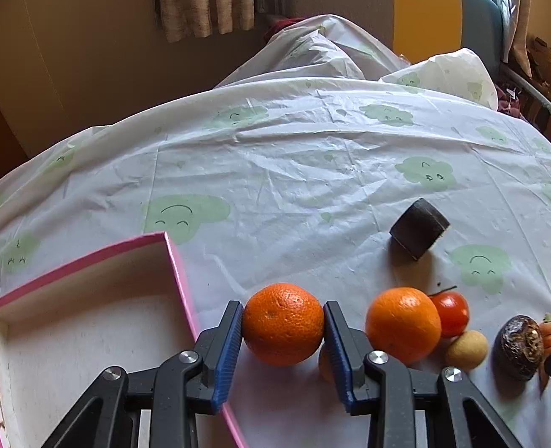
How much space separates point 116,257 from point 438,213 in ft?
0.651

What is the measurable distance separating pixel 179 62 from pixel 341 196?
976 mm

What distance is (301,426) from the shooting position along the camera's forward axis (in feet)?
0.332

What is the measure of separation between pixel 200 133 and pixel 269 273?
0.153 metres

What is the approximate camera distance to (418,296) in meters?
0.108

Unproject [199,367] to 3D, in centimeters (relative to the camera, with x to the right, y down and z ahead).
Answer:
(-2.5, 4.6, 7.2)

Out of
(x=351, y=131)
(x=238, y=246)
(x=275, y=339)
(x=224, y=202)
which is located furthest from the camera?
(x=351, y=131)

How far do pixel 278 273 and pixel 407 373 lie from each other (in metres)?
0.101

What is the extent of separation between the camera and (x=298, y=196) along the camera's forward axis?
0.188 meters

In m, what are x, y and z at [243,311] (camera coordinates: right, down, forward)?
(-0.014, 0.039, 0.110)

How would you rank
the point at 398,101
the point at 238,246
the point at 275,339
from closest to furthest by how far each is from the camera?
the point at 275,339, the point at 238,246, the point at 398,101

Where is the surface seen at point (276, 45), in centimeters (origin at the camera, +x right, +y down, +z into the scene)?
(0.0, -41.4, 49.7)

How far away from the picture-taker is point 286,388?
0.375ft

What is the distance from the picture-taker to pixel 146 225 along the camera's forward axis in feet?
0.572

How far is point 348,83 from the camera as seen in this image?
297 millimetres

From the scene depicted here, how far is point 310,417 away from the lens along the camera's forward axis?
0.104 m

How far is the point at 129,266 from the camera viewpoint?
0.136m

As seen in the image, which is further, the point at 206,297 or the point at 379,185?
the point at 379,185

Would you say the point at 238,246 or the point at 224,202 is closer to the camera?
the point at 238,246

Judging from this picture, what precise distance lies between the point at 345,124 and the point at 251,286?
0.184 m

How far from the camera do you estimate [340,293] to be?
0.145 meters

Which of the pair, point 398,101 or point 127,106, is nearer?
point 398,101

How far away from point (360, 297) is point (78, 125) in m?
1.393
